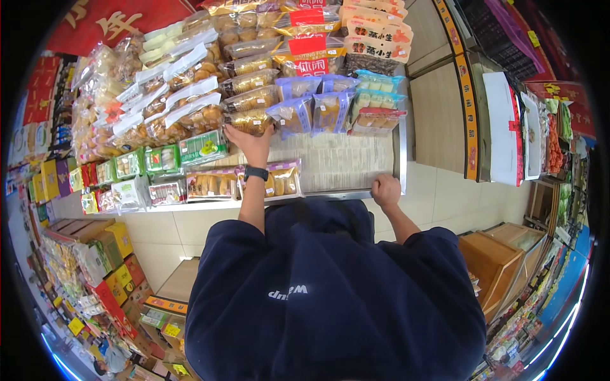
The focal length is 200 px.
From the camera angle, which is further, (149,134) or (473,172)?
(473,172)

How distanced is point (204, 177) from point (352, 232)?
0.49 metres

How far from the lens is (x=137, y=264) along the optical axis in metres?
1.47

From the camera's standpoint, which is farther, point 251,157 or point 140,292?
point 140,292

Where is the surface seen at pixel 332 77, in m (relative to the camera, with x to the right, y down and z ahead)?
(0.079, -0.312, 0.444)

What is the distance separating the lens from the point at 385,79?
46.5 centimetres

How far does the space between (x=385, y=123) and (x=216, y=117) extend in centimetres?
49.2

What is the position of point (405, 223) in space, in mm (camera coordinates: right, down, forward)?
(279, 76, 472)

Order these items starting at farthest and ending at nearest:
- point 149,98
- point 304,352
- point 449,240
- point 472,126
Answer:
1. point 472,126
2. point 149,98
3. point 449,240
4. point 304,352

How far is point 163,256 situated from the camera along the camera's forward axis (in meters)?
1.57

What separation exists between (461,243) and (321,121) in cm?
179.3

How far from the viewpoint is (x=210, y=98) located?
42.1 cm

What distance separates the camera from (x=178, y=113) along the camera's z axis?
41.9cm

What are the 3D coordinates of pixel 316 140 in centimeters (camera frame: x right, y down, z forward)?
(4.6, -18.0, 62.7)

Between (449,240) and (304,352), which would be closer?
(304,352)

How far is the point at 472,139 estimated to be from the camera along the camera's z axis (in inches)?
26.68

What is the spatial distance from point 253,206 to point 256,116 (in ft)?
0.83

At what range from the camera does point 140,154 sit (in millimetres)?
516

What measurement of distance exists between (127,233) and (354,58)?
2432 millimetres

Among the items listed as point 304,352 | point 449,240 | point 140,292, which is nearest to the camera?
point 304,352

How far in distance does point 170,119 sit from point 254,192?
32.8 centimetres

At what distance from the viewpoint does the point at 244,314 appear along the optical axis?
0.20 meters

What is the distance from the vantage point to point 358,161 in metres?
0.64
